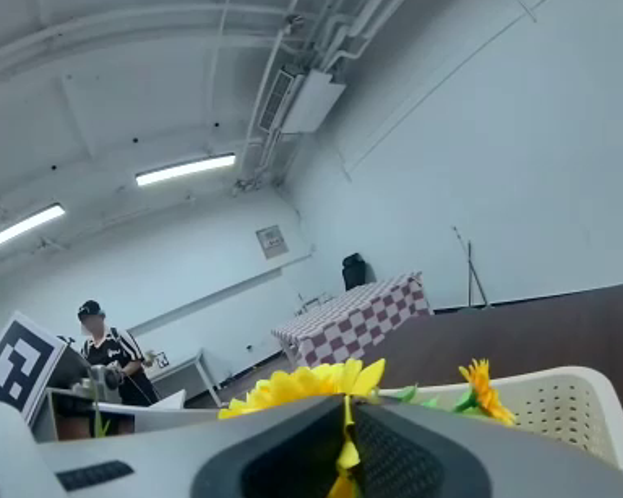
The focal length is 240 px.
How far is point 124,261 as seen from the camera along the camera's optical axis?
10.960 ft

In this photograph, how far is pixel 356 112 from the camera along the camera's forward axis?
258.8 cm

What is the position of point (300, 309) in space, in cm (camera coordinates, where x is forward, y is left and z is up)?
(417.6, 19.6, -104.0)

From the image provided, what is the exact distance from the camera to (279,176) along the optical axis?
14.470ft

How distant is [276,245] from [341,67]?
2876mm

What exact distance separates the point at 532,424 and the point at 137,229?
4.49m

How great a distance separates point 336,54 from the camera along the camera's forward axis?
6.173 ft

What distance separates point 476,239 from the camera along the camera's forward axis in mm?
1848

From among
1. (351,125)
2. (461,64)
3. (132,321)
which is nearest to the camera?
(461,64)

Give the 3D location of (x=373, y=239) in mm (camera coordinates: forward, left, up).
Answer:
(2997, -781, 129)

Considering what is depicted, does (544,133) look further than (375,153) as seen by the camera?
No

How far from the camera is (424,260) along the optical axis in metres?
2.42

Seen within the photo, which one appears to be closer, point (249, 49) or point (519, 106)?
point (519, 106)

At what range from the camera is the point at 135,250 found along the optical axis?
3.44 m

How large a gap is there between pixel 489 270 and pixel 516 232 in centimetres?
43.8

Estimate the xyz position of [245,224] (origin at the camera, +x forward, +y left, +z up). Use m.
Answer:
(4.162, 1.120, 0.418)

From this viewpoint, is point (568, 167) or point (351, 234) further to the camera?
point (351, 234)

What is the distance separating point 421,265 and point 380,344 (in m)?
2.04

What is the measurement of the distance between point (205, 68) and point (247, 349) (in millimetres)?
3760

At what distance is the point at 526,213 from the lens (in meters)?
1.41

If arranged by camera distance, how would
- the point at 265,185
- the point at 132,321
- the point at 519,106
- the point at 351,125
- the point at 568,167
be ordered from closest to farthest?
the point at 568,167 → the point at 519,106 → the point at 351,125 → the point at 132,321 → the point at 265,185

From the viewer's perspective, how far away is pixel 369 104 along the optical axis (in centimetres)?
239.6

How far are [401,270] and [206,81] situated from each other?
3.05 m
